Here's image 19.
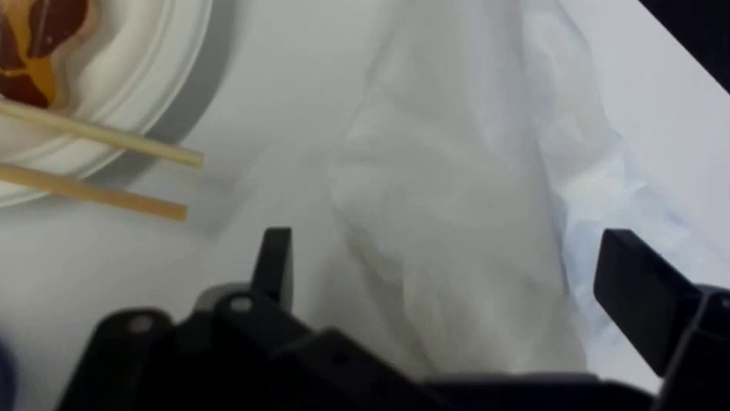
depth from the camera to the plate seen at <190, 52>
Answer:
170 millimetres
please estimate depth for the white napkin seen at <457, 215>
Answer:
202 millimetres
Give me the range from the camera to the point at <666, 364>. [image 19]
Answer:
135 millimetres
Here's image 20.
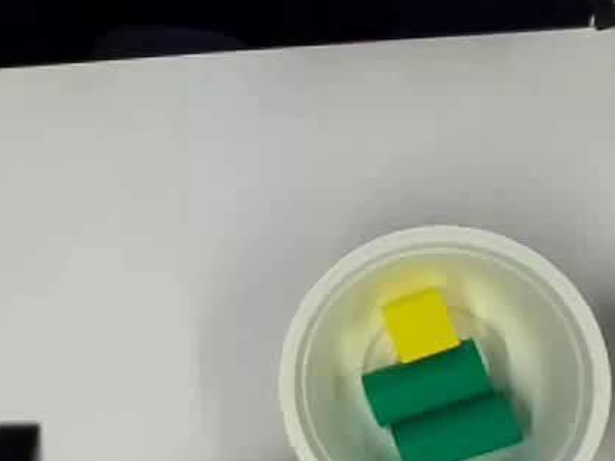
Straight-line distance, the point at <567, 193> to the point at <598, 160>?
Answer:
22 millimetres
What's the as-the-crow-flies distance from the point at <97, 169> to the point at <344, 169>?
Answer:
142 millimetres
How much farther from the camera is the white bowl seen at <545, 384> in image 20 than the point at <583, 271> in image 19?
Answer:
356 millimetres
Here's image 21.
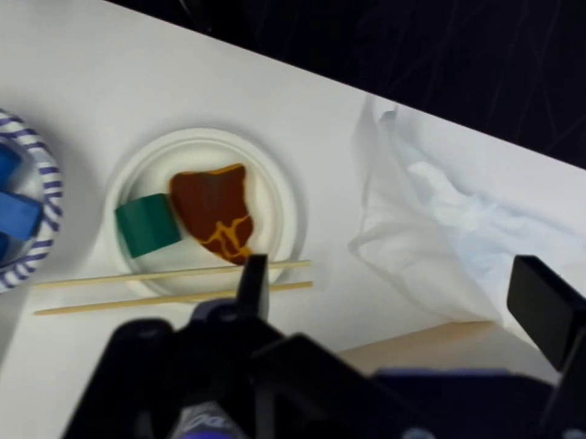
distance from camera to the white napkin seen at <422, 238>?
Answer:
362 millimetres
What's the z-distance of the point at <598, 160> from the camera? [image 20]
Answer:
595 millimetres
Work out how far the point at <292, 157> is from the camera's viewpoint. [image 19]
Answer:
193 millimetres
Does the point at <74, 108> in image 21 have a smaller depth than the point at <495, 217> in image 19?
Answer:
No
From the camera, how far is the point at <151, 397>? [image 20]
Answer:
611 millimetres
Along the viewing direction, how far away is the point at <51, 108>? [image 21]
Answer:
375 millimetres
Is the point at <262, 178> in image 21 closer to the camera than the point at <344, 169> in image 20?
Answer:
Yes
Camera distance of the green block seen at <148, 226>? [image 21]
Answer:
342 millimetres
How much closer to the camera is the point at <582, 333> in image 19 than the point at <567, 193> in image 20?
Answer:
390 millimetres
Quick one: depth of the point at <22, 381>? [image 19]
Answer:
184 millimetres
